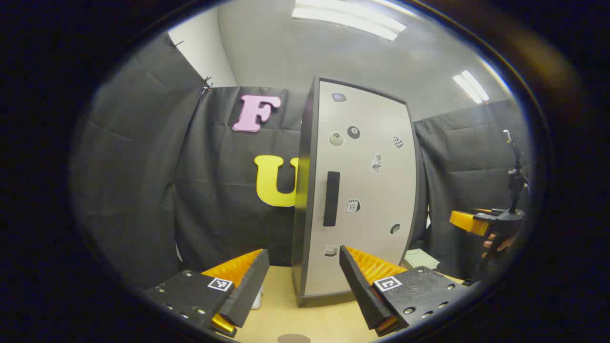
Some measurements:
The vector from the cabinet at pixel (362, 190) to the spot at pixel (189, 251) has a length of 41.7 in.
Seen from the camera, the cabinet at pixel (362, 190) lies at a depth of 16.6 in.
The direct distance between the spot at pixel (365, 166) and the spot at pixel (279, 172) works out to 21.6 in.
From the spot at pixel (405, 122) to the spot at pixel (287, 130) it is 27.8 in.
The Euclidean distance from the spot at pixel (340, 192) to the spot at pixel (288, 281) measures 25.5 in.
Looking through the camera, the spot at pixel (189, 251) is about 25.4 in away.
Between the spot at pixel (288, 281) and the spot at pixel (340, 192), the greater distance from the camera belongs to the spot at pixel (288, 281).
